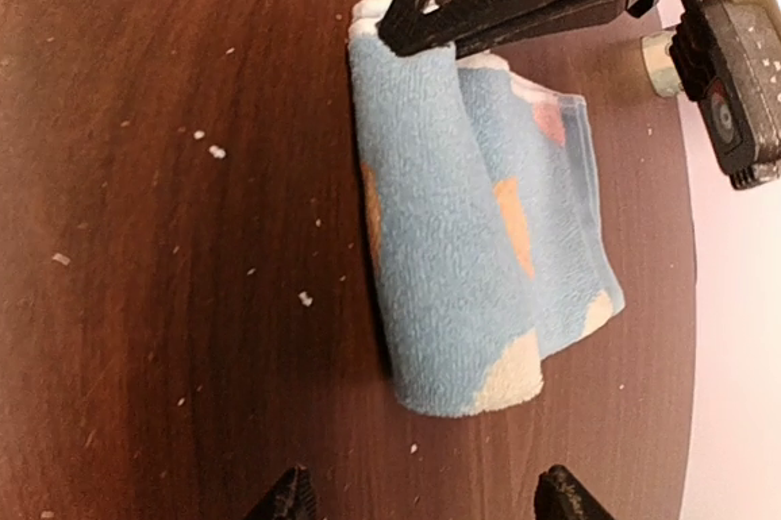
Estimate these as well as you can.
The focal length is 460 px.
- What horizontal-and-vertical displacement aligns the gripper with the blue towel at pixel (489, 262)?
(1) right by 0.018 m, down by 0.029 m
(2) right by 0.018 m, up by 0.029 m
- 2
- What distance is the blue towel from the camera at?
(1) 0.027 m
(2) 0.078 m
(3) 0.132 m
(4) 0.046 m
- 3
